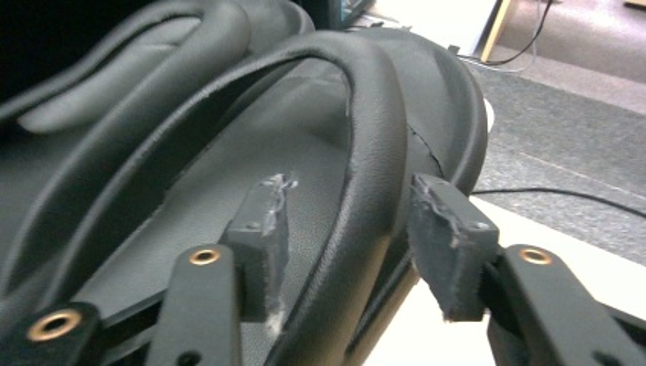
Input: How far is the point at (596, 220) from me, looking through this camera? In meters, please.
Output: Close to 0.981m.
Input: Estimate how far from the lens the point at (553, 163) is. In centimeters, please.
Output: 110.3cm, roughly.
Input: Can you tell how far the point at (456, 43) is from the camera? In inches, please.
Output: 58.4in.
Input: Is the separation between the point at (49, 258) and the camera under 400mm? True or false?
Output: True.
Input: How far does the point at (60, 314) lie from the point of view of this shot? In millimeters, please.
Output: Maybe 56mm.
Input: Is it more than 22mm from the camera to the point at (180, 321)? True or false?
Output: True.
